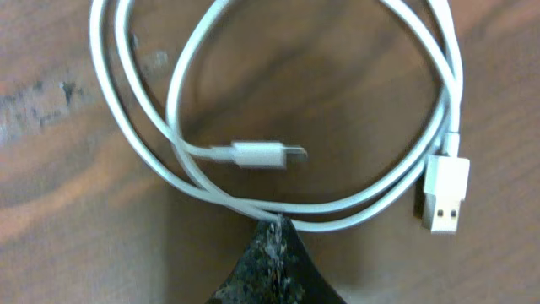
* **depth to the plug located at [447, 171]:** 9.6 cm
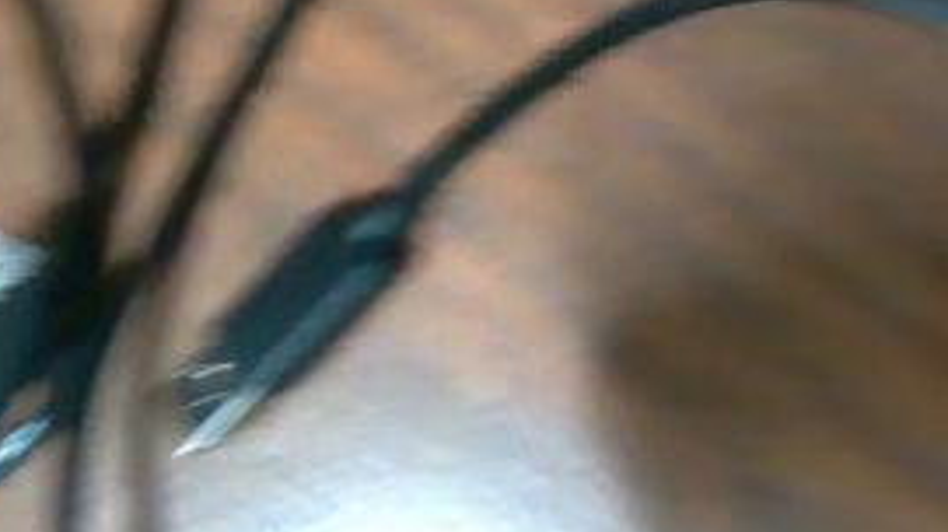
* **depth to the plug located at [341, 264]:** 16.9 cm
